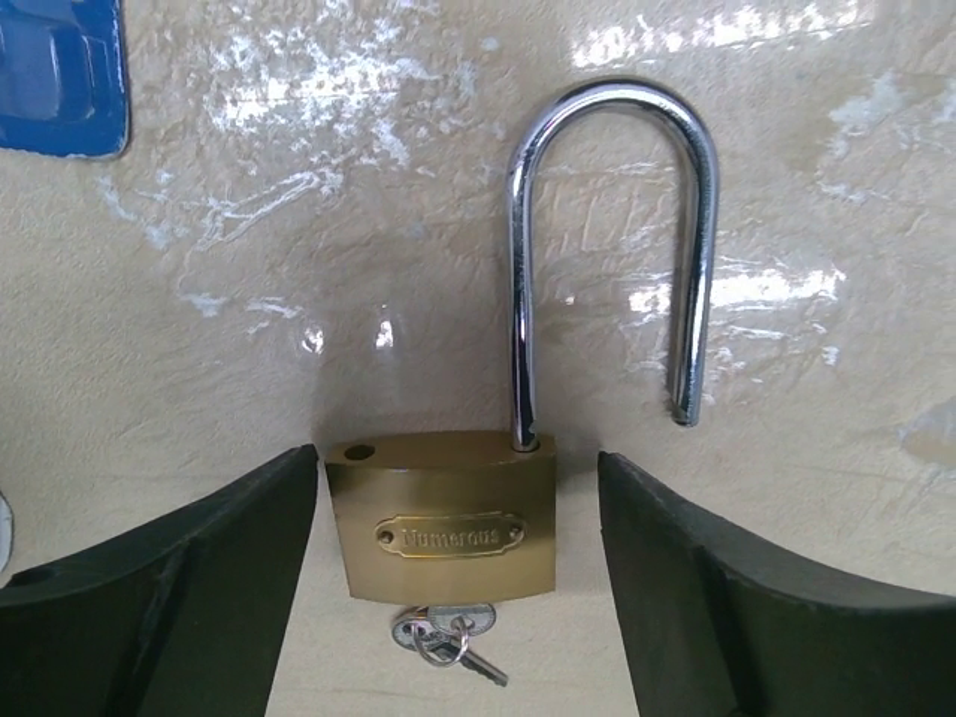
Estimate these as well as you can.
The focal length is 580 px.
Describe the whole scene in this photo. A brass-coloured padlock with its long silver shackle open lies on a shiny, scuffed beige surface, with small keys on a ring at its base. Two dark gripper fingers reach in from the bottom corners on either side of the lock body. Part of a glossy blue object shows in the top left corner.
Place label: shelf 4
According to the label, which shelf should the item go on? The item should go on shelf 4.
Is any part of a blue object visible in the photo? Yes, part of a glossy blue object is visible in the top left corner.
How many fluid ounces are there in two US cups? There are 16 US fluid ounces in two US cups.
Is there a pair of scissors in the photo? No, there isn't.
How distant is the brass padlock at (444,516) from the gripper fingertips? About 14 mm.
